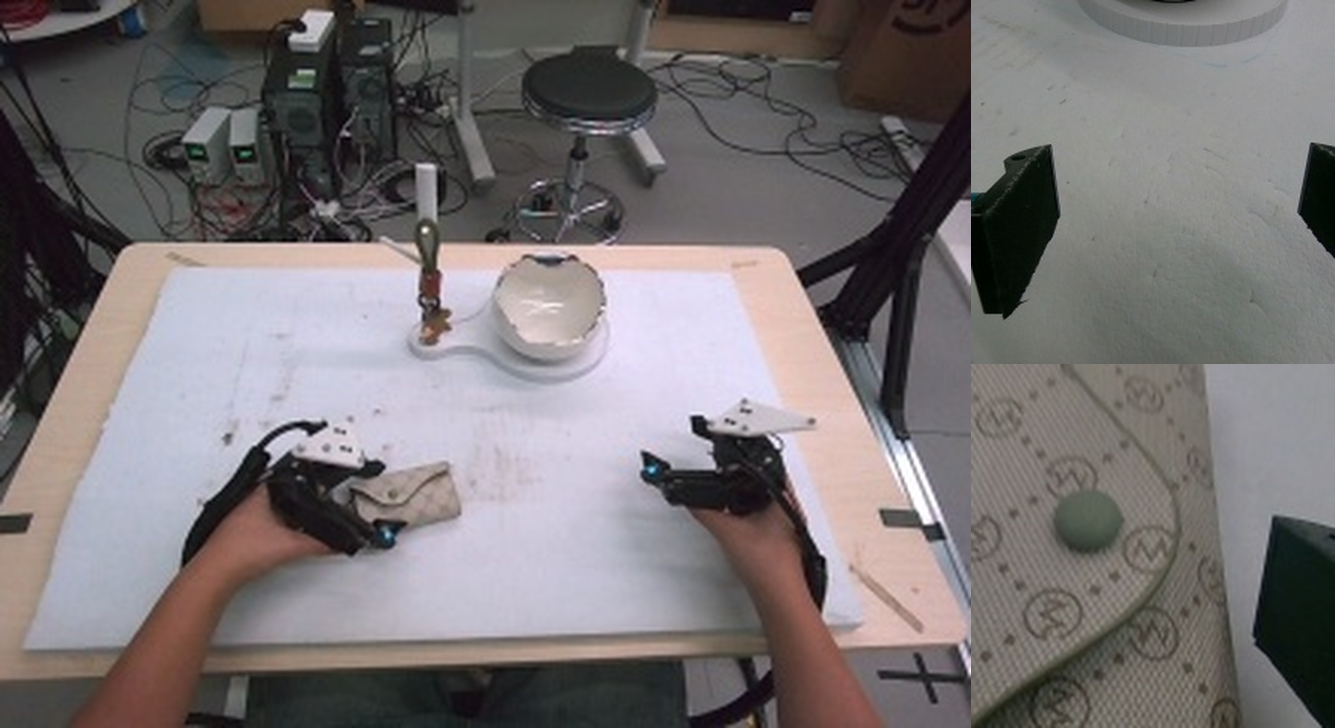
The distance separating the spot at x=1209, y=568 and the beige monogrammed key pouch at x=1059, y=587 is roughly 3.0 cm.
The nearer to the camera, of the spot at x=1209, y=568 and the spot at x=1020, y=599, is the spot at x=1020, y=599.
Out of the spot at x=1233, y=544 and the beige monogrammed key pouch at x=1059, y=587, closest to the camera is the beige monogrammed key pouch at x=1059, y=587.
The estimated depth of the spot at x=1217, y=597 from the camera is 10.3 cm.
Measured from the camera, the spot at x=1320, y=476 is 15.4 cm away.
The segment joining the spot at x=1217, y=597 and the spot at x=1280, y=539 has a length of 1.4 cm.
